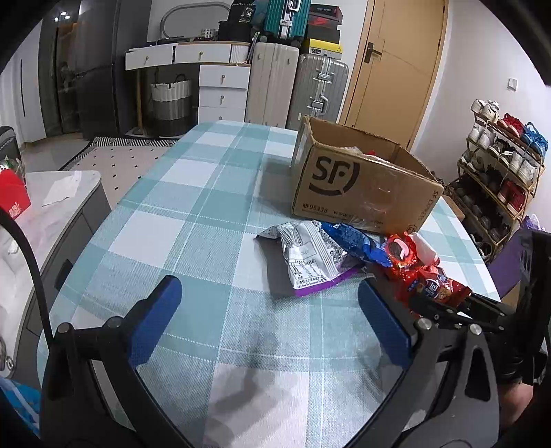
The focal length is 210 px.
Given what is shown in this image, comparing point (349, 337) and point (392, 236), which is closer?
point (349, 337)

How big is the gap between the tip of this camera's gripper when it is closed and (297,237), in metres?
0.095

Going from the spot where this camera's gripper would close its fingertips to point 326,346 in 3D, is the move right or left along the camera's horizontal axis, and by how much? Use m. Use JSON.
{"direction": "right", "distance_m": 0.053}

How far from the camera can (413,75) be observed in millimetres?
1536

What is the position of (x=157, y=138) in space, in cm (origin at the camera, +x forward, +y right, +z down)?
(157.2, -97.8, -68.6)

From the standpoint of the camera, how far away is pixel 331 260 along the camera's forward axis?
20.6 centimetres

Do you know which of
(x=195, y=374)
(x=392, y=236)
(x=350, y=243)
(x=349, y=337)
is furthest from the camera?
(x=392, y=236)

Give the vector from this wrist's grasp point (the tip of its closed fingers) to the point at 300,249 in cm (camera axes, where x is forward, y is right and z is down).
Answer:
(8.1, 3.1, -0.3)

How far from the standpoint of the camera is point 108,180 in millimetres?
1087

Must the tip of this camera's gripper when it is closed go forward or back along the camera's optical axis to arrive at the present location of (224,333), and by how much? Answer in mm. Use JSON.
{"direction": "forward", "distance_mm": 33}

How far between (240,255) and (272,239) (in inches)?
1.87

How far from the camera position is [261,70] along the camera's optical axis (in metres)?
1.247

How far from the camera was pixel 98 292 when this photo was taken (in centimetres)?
15.8

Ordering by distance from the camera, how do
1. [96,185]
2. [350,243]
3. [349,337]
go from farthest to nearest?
[96,185] > [350,243] > [349,337]

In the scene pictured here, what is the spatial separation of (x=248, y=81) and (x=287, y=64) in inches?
12.23

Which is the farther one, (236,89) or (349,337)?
(236,89)

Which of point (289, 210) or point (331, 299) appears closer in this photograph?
point (331, 299)

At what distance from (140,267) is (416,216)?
375mm

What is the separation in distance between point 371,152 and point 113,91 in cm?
203.2

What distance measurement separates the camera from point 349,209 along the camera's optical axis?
27.9cm

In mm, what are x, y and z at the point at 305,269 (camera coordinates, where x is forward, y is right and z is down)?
(196, 34, 49)

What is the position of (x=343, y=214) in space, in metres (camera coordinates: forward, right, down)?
(0.285, 0.102, -0.004)

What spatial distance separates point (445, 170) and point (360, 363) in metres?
2.562

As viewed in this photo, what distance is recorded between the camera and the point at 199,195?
0.304 metres

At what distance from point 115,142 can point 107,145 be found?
8.4cm

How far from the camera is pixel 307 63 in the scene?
3.965ft

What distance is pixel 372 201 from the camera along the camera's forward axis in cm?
26.5
